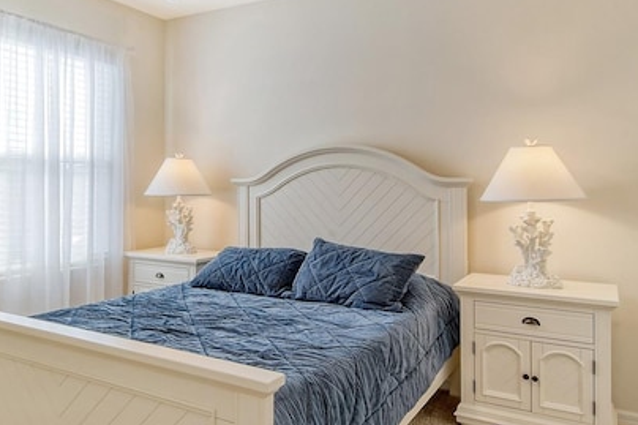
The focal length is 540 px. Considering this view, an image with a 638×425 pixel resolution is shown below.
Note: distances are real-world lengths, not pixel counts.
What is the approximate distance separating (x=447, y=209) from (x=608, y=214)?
2.66 ft

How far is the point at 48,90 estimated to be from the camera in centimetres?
333

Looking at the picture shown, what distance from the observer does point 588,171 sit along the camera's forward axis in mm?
3019

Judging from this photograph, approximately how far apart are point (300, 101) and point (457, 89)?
42.2 inches

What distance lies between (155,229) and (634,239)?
3.27 meters

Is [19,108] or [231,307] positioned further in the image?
[19,108]

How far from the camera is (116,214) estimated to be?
12.7ft

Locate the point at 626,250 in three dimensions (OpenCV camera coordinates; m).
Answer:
(1.58, 0.19, 2.96)

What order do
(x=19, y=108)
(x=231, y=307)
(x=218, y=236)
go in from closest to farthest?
(x=231, y=307), (x=19, y=108), (x=218, y=236)

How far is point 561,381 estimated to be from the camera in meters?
2.66

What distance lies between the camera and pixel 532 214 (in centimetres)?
292

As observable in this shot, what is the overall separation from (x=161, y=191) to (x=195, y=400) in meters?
2.52

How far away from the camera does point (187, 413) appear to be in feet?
4.78

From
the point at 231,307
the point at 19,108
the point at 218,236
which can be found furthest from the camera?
the point at 218,236

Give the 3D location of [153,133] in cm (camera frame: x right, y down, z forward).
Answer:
(-134, -64, 427)

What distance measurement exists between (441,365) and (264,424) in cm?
169

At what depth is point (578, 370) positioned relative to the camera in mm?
2626

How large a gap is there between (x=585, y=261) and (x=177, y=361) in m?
2.42

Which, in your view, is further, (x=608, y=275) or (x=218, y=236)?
(x=218, y=236)

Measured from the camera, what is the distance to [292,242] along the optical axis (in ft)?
12.3

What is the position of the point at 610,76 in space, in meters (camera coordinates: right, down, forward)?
(1.52, -0.72, 2.96)

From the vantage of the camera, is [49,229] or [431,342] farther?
[49,229]

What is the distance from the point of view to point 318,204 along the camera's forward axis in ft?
12.0
